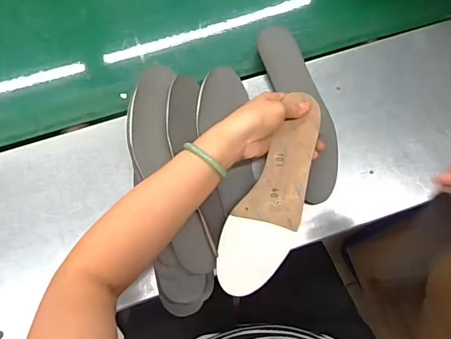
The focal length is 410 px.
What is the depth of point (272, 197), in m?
0.488
